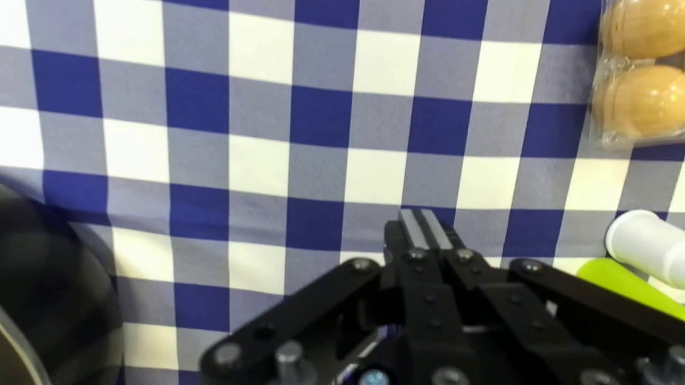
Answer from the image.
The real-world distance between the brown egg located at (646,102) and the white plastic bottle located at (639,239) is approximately 4.5 in.
